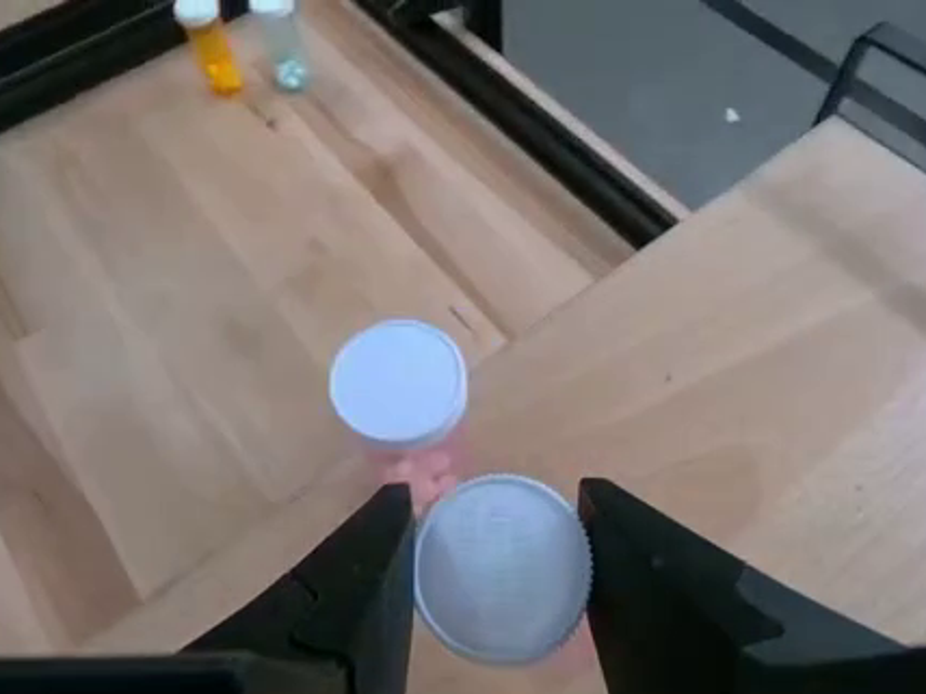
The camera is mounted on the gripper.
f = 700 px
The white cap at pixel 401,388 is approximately 0.026 meters in width.
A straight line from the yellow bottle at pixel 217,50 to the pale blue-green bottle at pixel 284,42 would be 0.045 meters long.
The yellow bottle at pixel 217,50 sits 0.459 meters from the camera.
